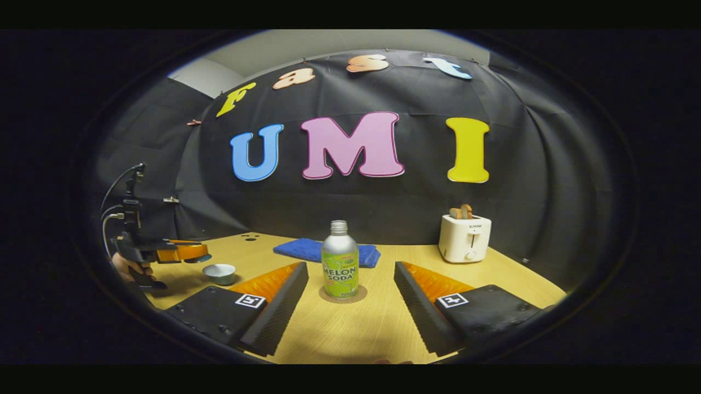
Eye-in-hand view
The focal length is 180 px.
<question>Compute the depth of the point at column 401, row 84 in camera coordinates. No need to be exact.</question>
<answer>53 centimetres</answer>
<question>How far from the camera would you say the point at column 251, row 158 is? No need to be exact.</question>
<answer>67 centimetres</answer>
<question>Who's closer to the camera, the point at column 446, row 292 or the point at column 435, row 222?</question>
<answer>The point at column 446, row 292</answer>
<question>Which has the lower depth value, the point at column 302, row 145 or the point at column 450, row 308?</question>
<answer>The point at column 450, row 308</answer>
